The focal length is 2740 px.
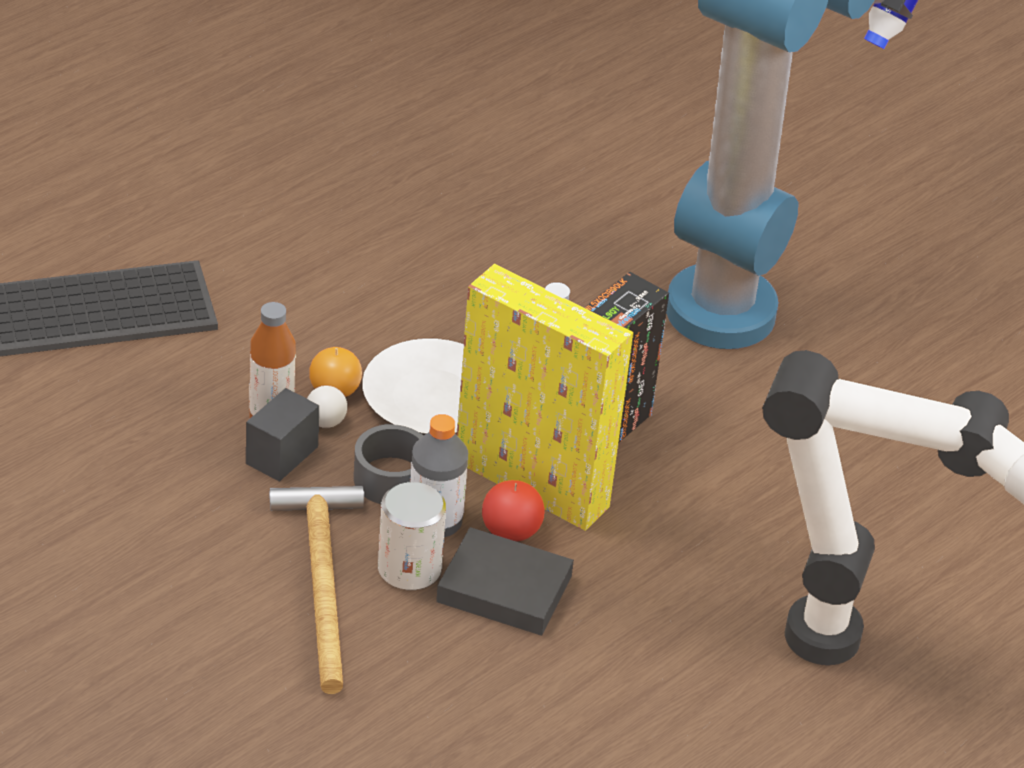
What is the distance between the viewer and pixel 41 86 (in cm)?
385.9

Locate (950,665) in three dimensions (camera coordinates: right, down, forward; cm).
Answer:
(50.5, 32.4, 315.1)

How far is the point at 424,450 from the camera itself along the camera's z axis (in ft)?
10.42

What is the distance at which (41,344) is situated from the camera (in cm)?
343.1

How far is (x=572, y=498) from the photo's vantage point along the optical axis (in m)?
3.25

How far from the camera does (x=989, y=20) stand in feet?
13.66

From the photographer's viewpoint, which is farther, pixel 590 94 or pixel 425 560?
pixel 590 94

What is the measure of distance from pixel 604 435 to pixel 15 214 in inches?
36.88

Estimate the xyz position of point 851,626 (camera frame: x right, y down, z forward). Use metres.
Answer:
(0.389, 0.278, 3.137)

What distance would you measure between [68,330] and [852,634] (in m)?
1.06

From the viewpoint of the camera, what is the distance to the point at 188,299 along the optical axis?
3511 millimetres

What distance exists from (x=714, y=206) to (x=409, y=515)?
617 mm

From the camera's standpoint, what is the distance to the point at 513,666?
310.0cm

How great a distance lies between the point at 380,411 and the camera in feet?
11.07

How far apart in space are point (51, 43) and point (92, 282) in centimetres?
56.4

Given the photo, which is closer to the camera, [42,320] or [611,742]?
[611,742]

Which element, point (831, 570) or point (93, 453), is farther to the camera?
point (93, 453)
